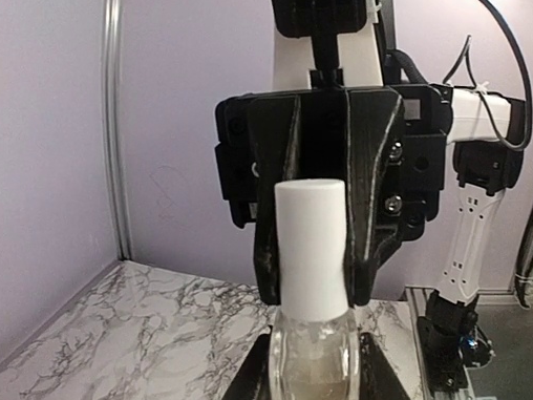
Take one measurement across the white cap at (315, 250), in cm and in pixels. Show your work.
True size ≈ 1.4 cm
Edge pixels: (279, 252), (344, 249)
Size in pixels = sqrt((344 - 279)^2 + (252 - 249)^2) = 65 px
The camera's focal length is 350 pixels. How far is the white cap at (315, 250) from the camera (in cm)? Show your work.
Depth = focal length * true size / size in pixels = 350 * 1.4 / 65 = 7.5 cm
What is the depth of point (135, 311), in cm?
62.4
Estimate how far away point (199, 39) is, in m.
0.692
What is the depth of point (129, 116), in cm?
75.7
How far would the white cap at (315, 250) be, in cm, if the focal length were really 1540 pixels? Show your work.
Depth = focal length * true size / size in pixels = 1540 * 1.4 / 65 = 33.2 cm
